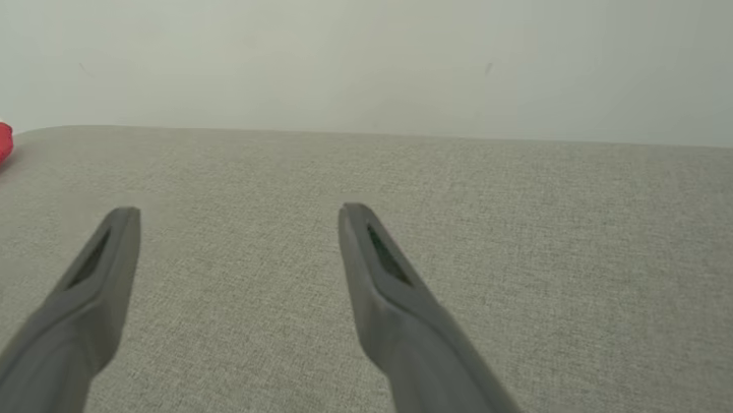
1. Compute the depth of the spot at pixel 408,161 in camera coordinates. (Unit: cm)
Around 35.4cm.
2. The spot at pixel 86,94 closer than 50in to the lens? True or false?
True.
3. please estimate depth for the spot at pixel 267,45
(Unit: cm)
Depth: 57.2cm.
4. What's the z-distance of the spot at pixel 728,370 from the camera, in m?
It's 0.201m away.
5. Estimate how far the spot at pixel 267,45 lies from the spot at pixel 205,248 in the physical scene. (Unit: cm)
Around 36.9cm.
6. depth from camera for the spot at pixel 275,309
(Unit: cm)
I'd say 23.3cm.
